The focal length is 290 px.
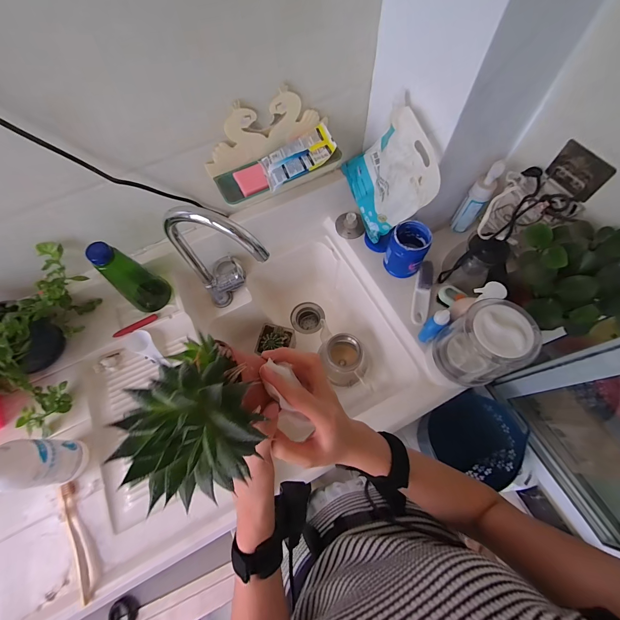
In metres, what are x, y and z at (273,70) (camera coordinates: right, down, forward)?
(-0.063, -0.418, 0.507)

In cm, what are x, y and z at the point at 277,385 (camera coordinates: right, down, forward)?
(-2.8, 6.5, 24.7)

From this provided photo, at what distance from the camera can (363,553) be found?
337 millimetres

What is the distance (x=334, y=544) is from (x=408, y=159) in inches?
25.37

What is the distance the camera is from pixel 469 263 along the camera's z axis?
0.666 m

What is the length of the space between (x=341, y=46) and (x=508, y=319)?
1.870ft

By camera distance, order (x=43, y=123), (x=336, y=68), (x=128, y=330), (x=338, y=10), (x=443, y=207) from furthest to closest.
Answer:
(x=443, y=207)
(x=128, y=330)
(x=336, y=68)
(x=338, y=10)
(x=43, y=123)

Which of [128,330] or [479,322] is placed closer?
[479,322]

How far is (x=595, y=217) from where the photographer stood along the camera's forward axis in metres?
0.567

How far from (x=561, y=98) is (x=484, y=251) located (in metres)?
0.288

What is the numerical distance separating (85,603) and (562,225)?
1.025 metres

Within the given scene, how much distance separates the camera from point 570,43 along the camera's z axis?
484 mm

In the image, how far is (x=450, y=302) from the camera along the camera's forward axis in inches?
25.81

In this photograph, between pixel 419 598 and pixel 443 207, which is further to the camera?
pixel 443 207

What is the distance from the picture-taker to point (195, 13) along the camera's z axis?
0.424 metres

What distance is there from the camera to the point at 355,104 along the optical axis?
64.7 cm

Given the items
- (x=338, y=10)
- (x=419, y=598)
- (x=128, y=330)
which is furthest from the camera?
(x=128, y=330)

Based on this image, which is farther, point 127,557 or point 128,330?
point 128,330

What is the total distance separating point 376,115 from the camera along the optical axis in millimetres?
650

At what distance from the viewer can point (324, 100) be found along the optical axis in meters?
0.600

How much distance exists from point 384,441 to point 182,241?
0.473 m

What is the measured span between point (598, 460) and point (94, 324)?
187.6 cm

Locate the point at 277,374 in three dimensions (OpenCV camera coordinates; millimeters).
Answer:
(-28, 56, 253)
